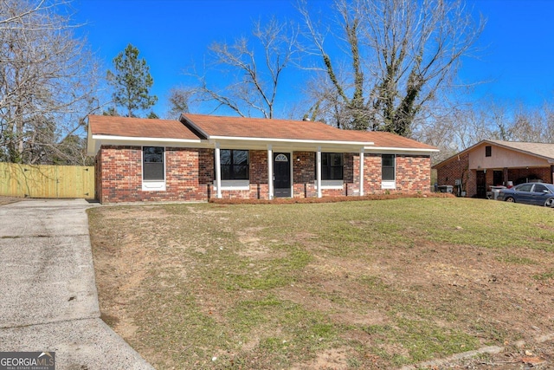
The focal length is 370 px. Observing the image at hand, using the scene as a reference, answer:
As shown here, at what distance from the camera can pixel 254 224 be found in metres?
9.20

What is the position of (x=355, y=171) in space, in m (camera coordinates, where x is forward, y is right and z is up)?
(18.48, 3.92, 0.69)

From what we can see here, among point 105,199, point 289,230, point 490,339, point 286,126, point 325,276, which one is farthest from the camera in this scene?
point 286,126

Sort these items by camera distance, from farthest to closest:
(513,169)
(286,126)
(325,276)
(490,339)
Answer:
(513,169) > (286,126) > (325,276) > (490,339)

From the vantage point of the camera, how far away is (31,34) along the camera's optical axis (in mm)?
13227

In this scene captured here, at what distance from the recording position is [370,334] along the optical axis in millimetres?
3799

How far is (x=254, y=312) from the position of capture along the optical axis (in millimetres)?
4242

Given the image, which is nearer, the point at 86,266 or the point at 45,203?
the point at 86,266

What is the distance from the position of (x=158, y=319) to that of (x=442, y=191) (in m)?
24.0

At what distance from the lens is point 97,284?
16.6 feet

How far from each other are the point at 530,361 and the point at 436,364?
0.95 m

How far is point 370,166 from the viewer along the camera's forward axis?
61.3 feet

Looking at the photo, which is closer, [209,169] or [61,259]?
[61,259]

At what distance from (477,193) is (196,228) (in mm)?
24369

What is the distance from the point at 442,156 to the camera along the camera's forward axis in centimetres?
3953

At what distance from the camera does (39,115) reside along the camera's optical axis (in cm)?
1927

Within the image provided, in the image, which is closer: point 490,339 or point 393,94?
point 490,339

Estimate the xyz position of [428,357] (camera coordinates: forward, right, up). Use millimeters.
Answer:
(3430, 1403, -1600)

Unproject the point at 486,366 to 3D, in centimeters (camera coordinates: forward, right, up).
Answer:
(338, 192, -166)

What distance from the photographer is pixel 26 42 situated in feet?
33.5

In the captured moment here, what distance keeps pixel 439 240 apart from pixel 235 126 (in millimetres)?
11460

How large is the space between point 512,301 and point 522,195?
15862mm

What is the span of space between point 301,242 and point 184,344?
4122 millimetres
